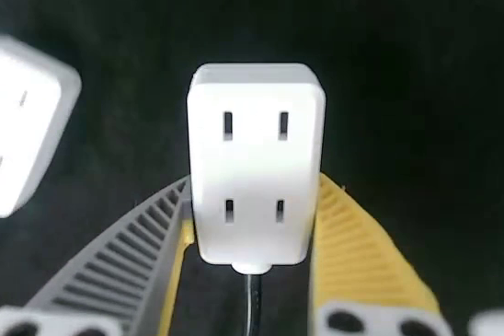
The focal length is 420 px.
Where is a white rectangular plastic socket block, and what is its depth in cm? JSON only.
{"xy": [255, 113], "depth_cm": 9.8}
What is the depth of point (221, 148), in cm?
10.2
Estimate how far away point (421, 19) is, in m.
0.129
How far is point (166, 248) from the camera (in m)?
0.097
